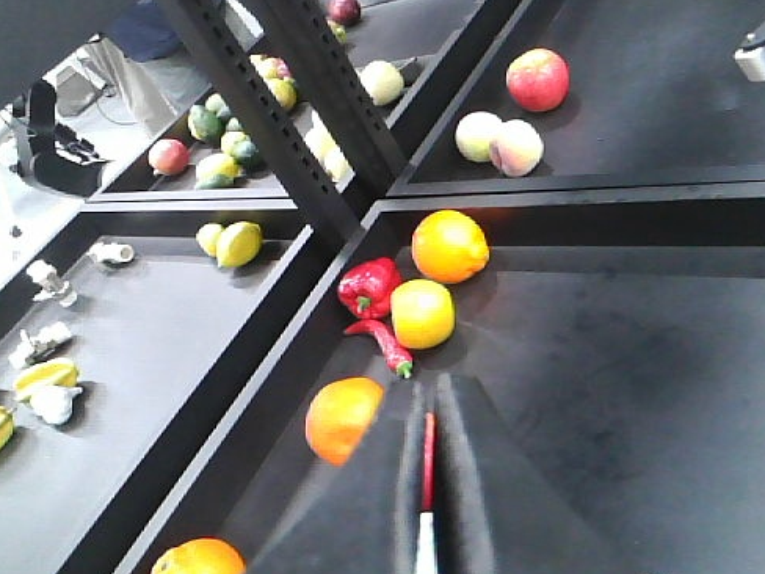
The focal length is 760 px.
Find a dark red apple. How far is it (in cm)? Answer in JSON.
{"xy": [166, 156], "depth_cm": 158.3}
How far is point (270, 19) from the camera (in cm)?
95.8
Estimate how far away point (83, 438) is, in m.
1.085
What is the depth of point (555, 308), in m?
0.874
